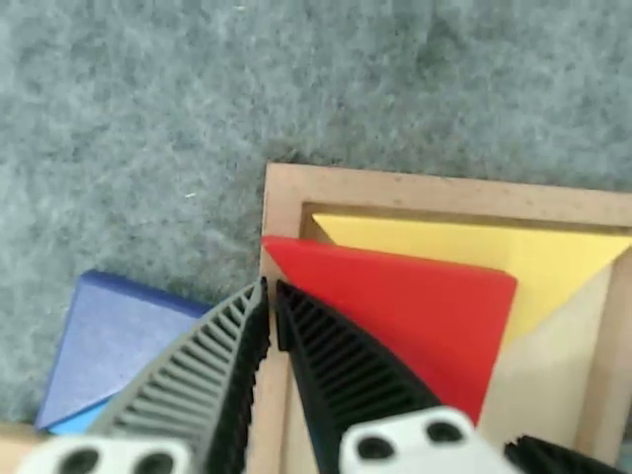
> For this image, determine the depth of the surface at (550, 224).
5.2 inches
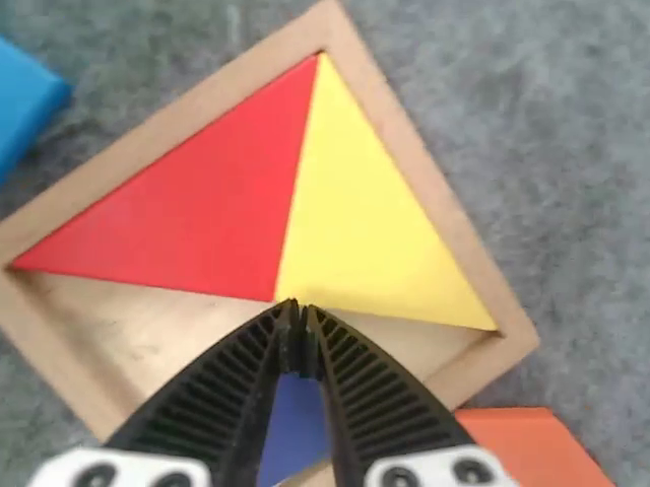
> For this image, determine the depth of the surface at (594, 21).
5.6 inches
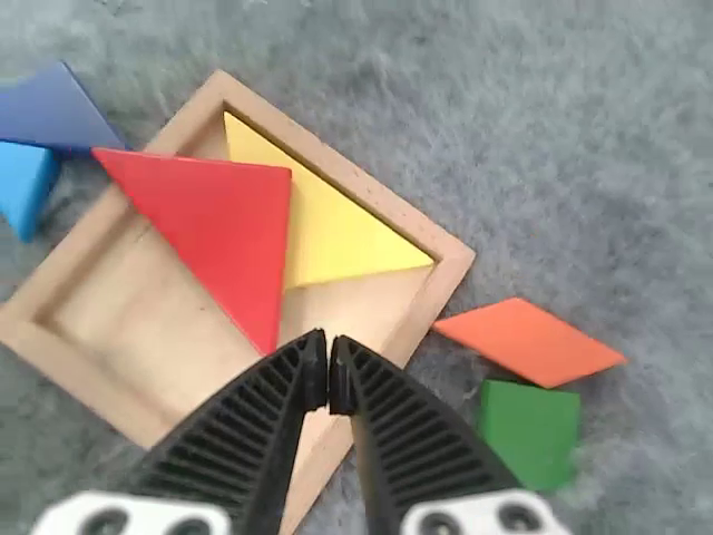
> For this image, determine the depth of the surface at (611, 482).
7.5 inches
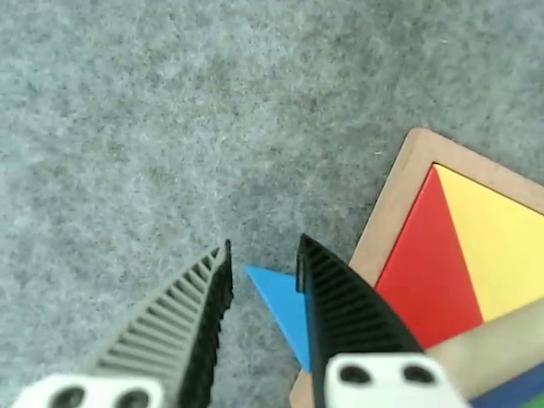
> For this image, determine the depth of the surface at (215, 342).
4.0 inches
